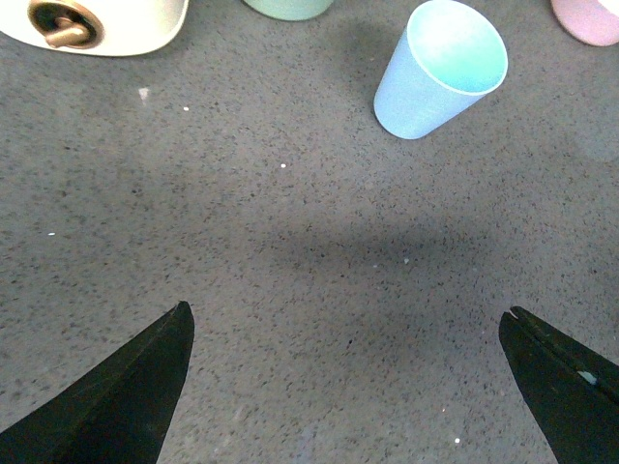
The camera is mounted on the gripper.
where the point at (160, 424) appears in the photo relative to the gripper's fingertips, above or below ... below
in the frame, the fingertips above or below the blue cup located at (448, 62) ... below
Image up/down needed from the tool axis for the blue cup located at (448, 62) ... up
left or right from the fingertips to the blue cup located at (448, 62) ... right
